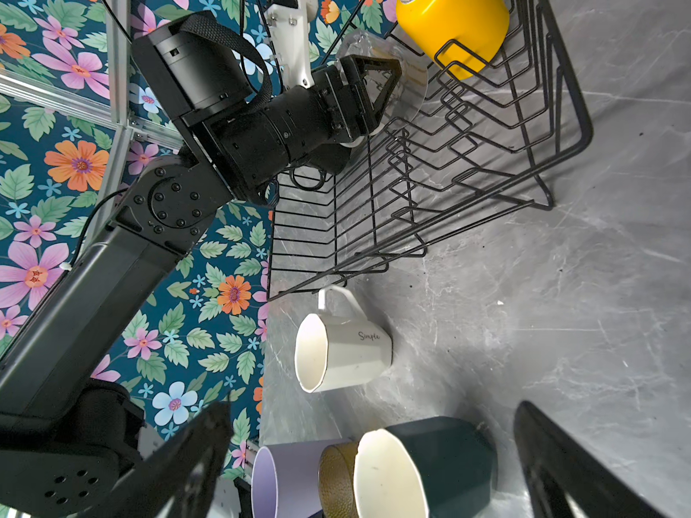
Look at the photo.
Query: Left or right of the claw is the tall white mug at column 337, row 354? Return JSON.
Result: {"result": "left"}
